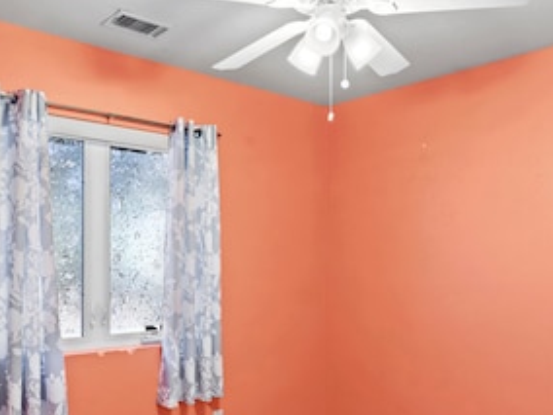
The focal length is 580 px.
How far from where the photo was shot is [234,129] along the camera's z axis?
3.88 metres

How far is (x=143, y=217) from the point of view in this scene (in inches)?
137

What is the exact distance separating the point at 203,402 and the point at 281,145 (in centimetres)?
182

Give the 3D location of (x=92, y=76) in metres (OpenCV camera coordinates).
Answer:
(-0.99, -0.69, 3.25)

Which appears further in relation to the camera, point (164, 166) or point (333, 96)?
point (333, 96)

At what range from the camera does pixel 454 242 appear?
141 inches

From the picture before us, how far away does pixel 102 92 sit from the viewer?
10.8ft

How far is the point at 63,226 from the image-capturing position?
125 inches

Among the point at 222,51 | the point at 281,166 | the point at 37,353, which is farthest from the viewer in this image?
the point at 281,166

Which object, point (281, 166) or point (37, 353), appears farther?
point (281, 166)

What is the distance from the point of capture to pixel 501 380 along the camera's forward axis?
3.27 meters

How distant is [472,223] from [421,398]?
1.16 m

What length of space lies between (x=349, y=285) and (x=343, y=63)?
1.61 m

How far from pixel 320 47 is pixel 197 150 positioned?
5.00 feet

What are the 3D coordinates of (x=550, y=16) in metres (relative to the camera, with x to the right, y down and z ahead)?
(1.29, -0.88, 2.86)

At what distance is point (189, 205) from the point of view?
3497mm

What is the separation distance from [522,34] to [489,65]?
443mm

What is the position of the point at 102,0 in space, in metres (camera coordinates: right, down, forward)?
(-0.78, -0.91, 2.73)

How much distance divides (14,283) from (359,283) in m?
2.29

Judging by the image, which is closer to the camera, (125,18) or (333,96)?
(125,18)

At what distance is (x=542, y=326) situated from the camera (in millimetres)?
3141

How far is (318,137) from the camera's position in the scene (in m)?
4.40

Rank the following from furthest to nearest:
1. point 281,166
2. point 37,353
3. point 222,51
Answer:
1. point 281,166
2. point 222,51
3. point 37,353
